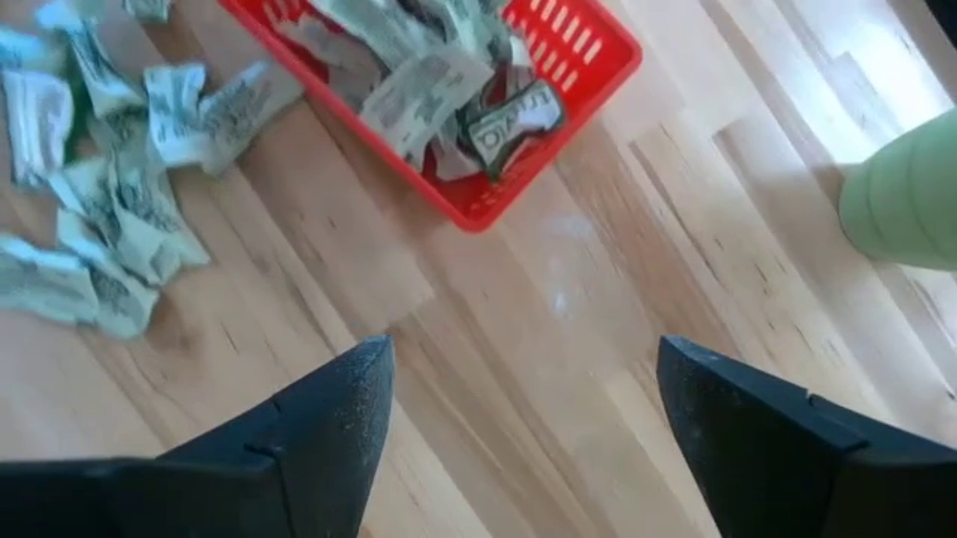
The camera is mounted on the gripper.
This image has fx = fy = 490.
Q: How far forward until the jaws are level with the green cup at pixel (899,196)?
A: 5.7 inches
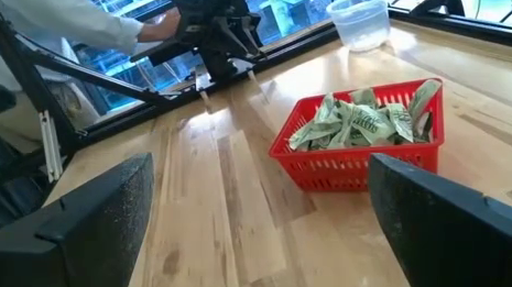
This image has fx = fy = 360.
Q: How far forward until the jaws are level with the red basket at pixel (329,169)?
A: 7.8 inches
